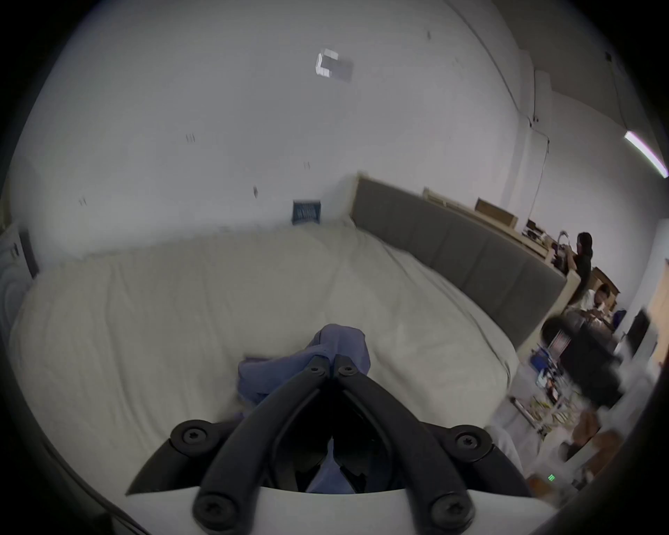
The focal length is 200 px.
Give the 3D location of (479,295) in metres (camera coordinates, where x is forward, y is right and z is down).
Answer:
(0.580, 0.514, 0.095)

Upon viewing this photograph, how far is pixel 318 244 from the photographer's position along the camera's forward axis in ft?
2.821

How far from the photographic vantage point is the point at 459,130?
1424 mm

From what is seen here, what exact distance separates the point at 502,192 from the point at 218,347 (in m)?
3.580

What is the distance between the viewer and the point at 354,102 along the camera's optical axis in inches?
35.21

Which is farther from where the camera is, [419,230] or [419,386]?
[419,230]

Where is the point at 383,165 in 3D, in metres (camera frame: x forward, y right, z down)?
(1.253, 0.339, -0.725)

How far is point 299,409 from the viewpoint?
6.1 cm

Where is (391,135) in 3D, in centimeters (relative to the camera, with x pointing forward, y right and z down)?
(114.3, 38.9, -92.1)

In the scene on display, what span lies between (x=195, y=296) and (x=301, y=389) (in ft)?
1.776

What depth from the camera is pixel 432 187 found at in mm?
1661

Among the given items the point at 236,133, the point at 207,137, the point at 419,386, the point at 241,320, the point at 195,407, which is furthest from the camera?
the point at 236,133

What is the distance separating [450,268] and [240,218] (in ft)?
3.315

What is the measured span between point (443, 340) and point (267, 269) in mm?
593

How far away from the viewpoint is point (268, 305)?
500 millimetres

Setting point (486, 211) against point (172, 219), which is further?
point (486, 211)

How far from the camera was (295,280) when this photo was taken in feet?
2.016

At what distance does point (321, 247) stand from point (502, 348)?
79.8 cm

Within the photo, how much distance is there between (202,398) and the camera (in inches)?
10.07

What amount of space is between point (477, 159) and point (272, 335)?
8.255 ft

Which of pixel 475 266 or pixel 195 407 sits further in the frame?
pixel 475 266

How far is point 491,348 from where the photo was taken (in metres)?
0.476

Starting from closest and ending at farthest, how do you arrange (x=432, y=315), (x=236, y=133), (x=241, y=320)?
(x=241, y=320)
(x=432, y=315)
(x=236, y=133)
